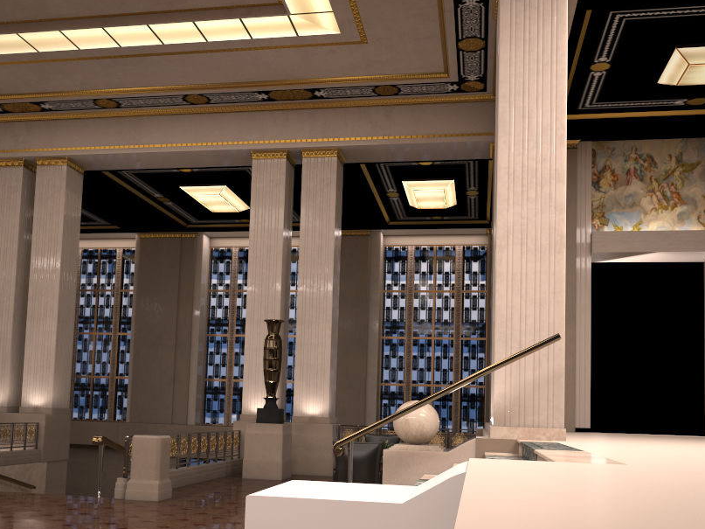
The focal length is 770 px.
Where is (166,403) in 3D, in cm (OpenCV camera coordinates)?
(-542, 403, 2199)

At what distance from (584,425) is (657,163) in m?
4.97

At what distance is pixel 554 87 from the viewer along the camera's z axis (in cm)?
834

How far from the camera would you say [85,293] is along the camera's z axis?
78.0 ft

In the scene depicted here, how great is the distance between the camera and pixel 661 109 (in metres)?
13.6

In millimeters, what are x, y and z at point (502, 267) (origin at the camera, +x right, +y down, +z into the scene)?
(1553, 44, 8055)

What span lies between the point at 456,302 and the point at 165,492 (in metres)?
13.5

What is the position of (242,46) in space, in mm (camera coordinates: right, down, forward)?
(-1877, -3664, 13512)

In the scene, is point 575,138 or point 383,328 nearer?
point 575,138

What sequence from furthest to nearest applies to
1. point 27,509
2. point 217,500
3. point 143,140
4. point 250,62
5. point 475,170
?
point 475,170
point 143,140
point 250,62
point 217,500
point 27,509

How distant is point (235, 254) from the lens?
2320 centimetres

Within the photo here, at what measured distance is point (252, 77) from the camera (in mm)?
14679

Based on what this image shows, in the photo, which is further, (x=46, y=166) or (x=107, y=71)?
(x=46, y=166)

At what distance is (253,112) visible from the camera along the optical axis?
51.6 ft

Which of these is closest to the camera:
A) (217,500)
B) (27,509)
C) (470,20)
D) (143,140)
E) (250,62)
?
(27,509)

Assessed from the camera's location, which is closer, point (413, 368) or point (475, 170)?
point (475, 170)

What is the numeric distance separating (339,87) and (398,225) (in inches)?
290

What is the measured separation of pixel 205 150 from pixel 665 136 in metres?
8.72

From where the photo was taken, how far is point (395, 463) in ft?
25.6

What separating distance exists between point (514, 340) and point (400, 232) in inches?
565

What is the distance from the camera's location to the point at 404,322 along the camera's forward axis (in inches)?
867

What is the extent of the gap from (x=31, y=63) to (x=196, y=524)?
10135mm

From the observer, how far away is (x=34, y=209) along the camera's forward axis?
16334 millimetres
